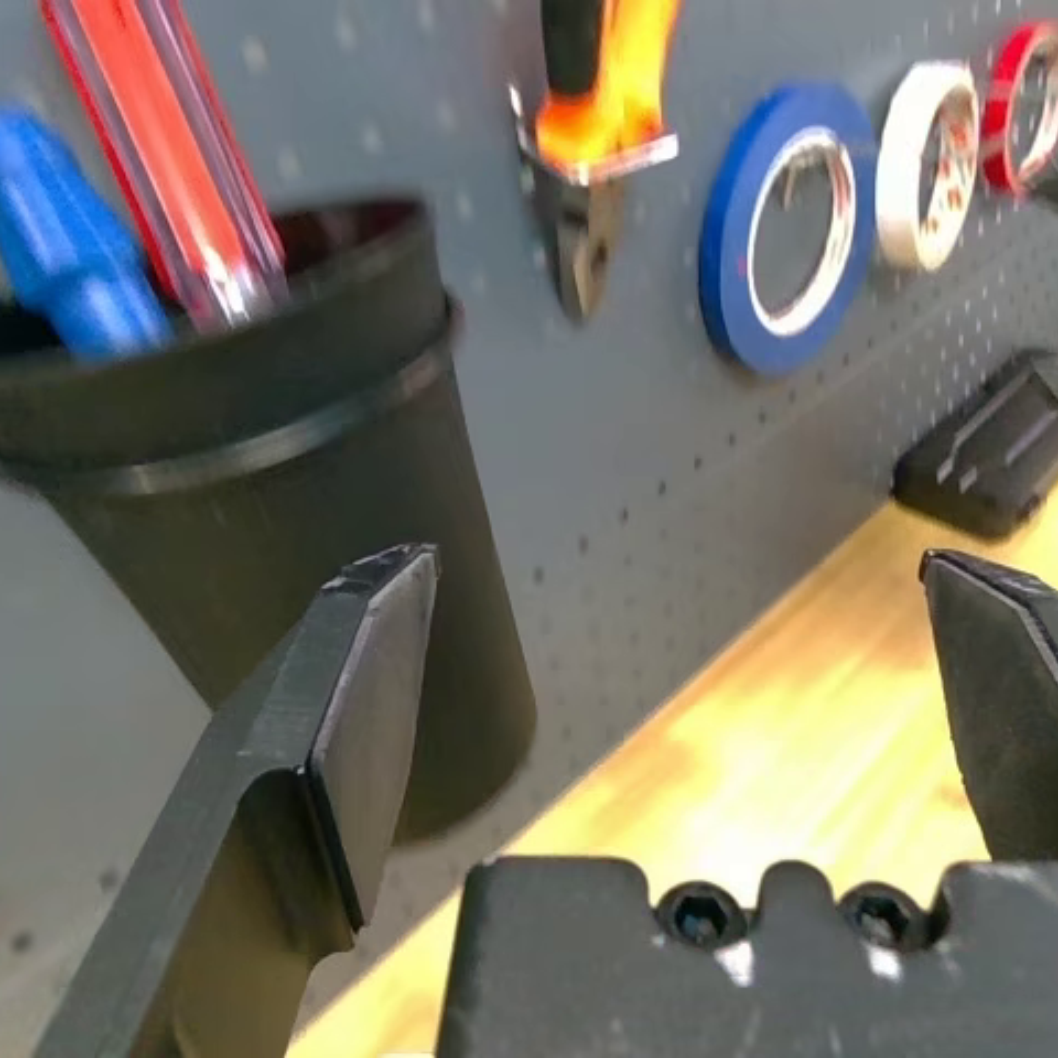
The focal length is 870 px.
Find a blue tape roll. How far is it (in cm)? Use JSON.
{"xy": [803, 109], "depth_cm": 33.8}
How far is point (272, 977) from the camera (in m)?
0.080
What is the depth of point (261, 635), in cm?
14.9
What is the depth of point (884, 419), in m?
0.526
